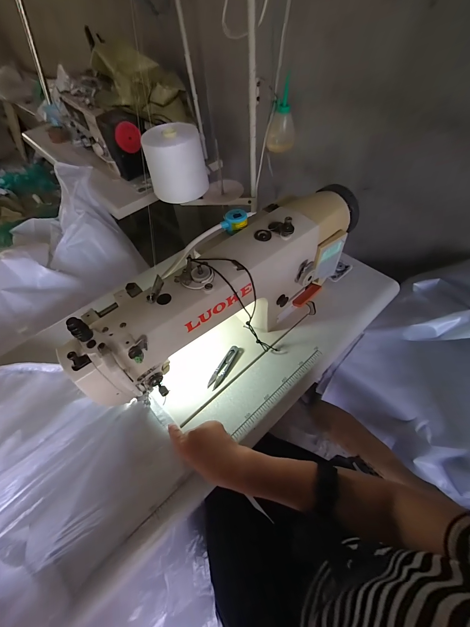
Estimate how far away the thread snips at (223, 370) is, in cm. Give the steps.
Endpoints: (237, 346), (208, 388)
Actual size ≈ 10.6 cm
Size in pixels = √((237 − 208)² + (388 − 346)²) = 51 px
Focal length ≈ 250 px
Distance = focal length × actual size / size in pixels = 250 × 10.6 / 51 = 52.0 cm
